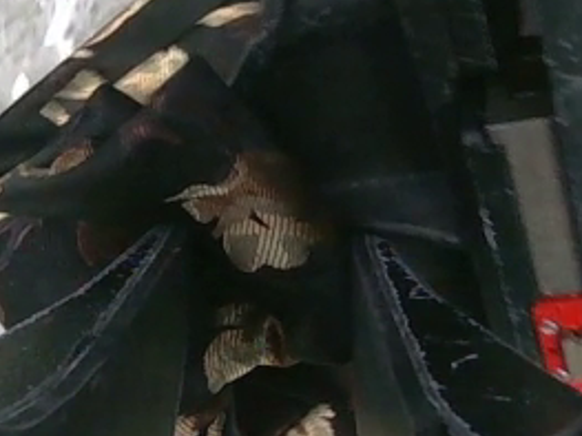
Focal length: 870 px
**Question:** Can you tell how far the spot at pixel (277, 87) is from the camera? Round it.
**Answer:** 5 in from the camera.

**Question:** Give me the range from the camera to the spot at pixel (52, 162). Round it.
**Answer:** Approximately 6 in.

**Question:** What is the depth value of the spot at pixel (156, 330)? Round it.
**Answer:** It's 5 in away.

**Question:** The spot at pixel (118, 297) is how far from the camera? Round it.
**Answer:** Its depth is about 4 in.

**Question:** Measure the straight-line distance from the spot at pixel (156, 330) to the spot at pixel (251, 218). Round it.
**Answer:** They're about 1 in apart.

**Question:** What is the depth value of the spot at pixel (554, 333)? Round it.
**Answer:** 5 in, roughly.

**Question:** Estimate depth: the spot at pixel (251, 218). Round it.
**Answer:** 5 in.

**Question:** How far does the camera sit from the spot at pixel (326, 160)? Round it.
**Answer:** The depth is 5 in.

